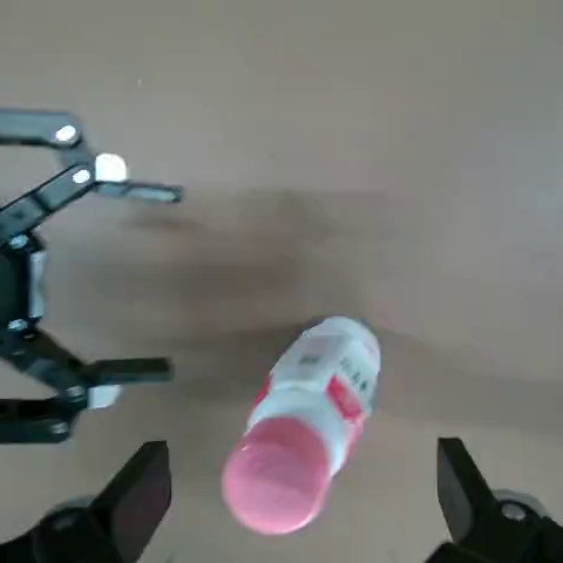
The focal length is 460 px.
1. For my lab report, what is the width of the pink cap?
approximately 0.040 m
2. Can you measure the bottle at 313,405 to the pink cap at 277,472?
approximately 0.037 m
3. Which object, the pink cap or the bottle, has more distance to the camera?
the bottle
